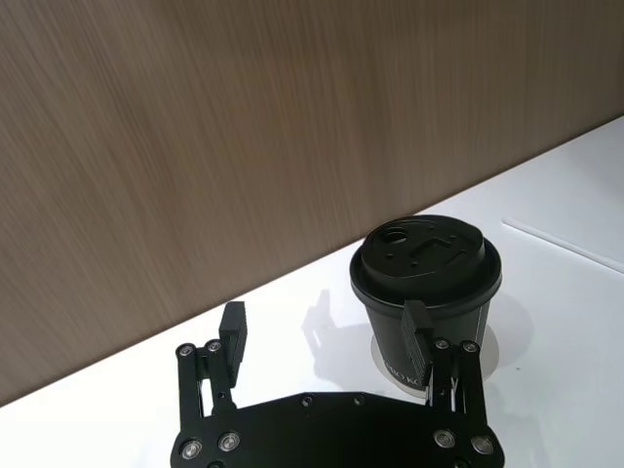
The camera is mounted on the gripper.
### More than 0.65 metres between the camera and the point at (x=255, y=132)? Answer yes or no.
No.

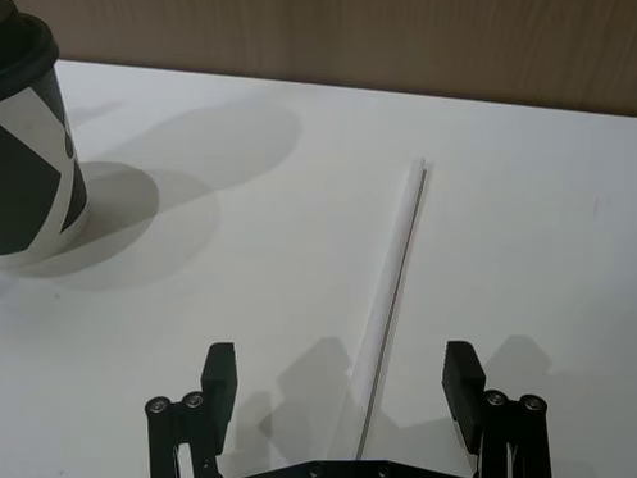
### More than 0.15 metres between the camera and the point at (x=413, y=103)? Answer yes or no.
Yes.

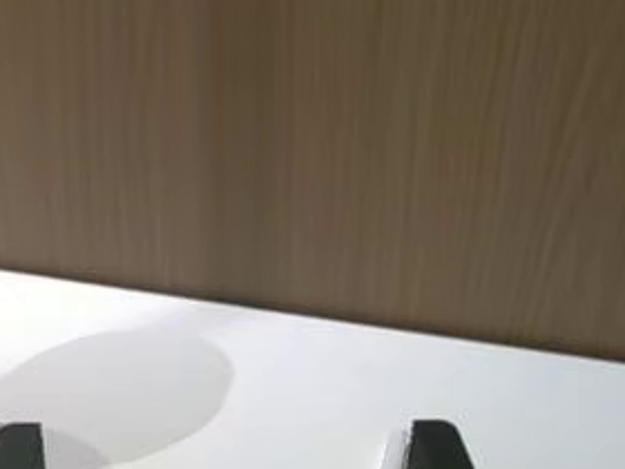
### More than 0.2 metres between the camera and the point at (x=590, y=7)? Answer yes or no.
Yes.

